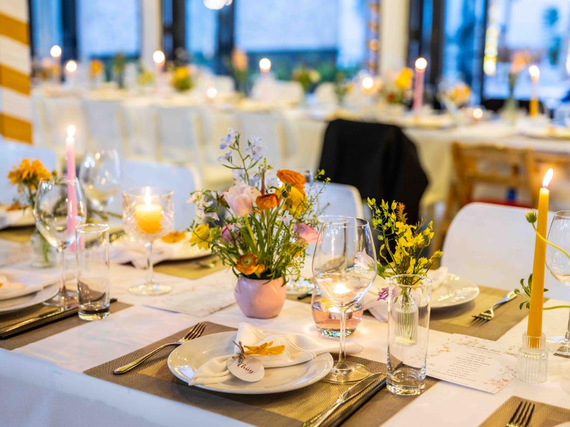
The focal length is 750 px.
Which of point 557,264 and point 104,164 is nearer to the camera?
point 557,264

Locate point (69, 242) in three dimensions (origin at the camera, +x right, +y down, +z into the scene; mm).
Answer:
(-478, 64, 1655)

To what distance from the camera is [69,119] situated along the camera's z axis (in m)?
6.17

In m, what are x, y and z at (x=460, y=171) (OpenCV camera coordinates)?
(0.97, -0.23, 4.15)

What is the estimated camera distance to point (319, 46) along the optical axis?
27.3 feet

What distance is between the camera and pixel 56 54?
5949 millimetres

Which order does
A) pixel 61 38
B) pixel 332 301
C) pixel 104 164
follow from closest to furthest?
1. pixel 332 301
2. pixel 104 164
3. pixel 61 38

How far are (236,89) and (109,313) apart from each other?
24.0ft

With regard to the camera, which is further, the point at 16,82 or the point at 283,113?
the point at 283,113

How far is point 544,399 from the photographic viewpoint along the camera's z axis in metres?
1.18

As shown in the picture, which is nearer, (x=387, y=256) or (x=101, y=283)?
(x=101, y=283)

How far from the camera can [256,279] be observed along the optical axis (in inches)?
59.2

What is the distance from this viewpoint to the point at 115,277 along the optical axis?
1.82m

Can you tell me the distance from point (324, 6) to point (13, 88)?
492cm

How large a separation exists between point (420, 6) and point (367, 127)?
3.98 m

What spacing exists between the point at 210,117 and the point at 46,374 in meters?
4.07

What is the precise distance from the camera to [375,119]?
4864 mm

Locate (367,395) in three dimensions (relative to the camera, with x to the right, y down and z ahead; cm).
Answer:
(13, 28, 115)

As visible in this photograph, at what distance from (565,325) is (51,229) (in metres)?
1.10

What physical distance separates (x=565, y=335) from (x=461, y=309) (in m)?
0.23

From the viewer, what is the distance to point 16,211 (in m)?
2.29

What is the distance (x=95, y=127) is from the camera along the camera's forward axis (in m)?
5.85

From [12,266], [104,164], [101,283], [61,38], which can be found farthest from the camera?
[61,38]
